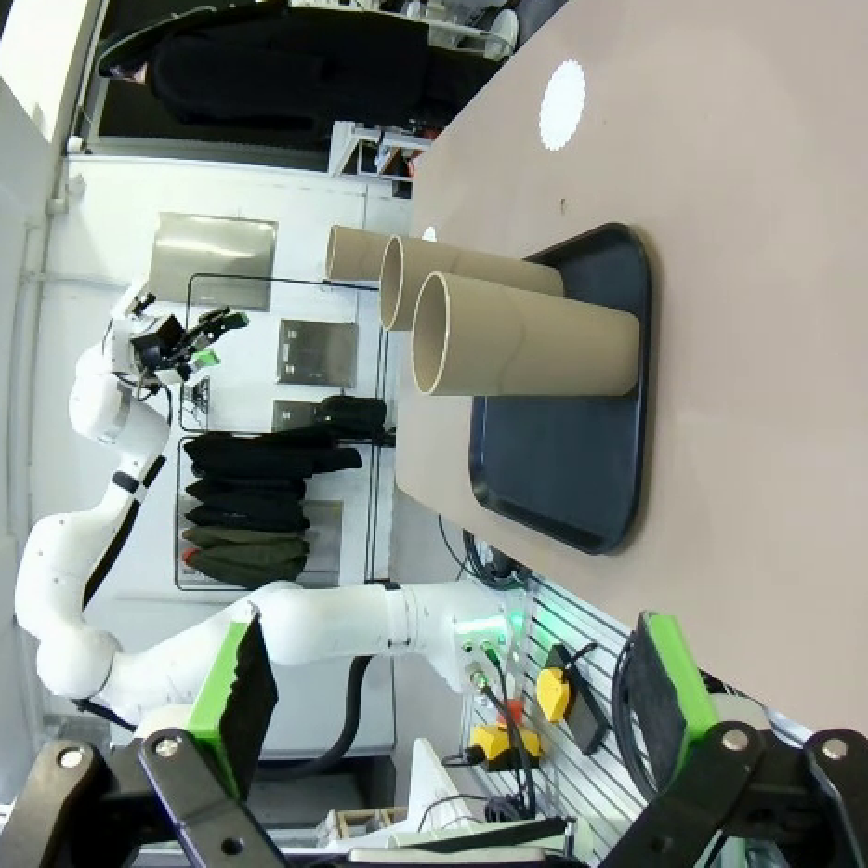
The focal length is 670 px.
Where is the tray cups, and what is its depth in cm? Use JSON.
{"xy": [525, 341], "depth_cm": 44.3}
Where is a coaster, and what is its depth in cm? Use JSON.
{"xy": [565, 101], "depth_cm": 59.9}
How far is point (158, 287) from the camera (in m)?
3.96
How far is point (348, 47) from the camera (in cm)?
208.9
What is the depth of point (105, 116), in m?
3.95
